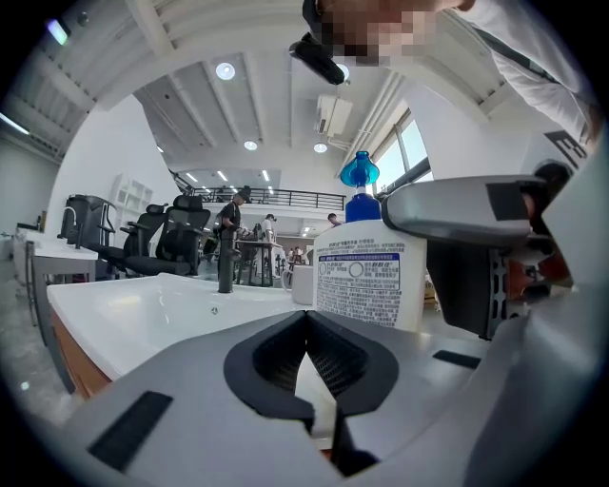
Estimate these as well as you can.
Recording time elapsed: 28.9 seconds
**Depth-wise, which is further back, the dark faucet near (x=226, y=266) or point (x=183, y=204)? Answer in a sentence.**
Looking at the dark faucet near (x=226, y=266) and point (x=183, y=204), the one further back is point (x=183, y=204).

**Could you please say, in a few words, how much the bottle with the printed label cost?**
Sorry, I can't tell its price.

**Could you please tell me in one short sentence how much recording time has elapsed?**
The elapsed recording time is 28.9 seconds.

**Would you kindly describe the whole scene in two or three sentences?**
A gripper with dark, ridged jaws is in the foreground, beside a white sink and a large pale bottle with a blue pump top. Behind them is a bright, high-ceilinged room with black office chairs, several people and a railing along an upper level. Part of a person with a blurred face is visible at the top.

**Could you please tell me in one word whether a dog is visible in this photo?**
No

